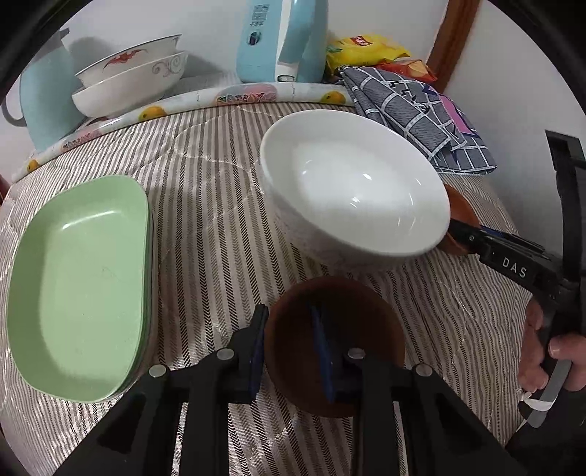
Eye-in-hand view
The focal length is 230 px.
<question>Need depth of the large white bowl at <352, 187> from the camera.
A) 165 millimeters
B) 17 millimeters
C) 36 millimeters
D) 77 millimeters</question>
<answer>A) 165 millimeters</answer>
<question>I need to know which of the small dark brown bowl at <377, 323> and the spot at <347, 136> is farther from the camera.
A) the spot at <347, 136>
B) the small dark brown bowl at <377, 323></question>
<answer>A) the spot at <347, 136></answer>
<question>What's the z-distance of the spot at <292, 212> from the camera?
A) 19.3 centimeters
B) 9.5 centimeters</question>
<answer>B) 9.5 centimeters</answer>
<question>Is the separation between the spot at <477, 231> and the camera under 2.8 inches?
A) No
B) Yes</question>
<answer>A) No</answer>
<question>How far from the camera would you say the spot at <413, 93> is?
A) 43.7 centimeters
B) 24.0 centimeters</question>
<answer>B) 24.0 centimeters</answer>
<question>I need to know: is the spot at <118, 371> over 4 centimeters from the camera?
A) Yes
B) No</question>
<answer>A) Yes</answer>
